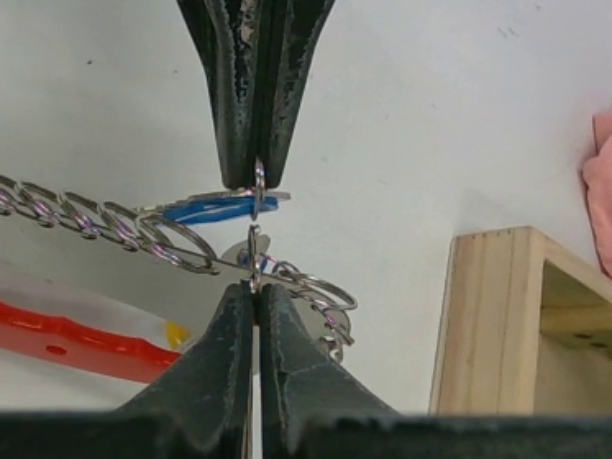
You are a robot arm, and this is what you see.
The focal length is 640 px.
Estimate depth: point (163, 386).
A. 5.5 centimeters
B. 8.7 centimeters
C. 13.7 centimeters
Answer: B. 8.7 centimeters
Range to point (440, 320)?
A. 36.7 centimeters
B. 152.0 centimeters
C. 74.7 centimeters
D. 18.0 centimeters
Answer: A. 36.7 centimeters
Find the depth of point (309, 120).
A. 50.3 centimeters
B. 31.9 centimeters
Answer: B. 31.9 centimeters
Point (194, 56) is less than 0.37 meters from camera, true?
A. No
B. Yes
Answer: B. Yes
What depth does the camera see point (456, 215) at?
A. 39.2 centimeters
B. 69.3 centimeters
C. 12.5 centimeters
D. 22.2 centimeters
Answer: A. 39.2 centimeters
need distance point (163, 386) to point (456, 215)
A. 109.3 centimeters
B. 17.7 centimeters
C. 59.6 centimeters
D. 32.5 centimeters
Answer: D. 32.5 centimeters
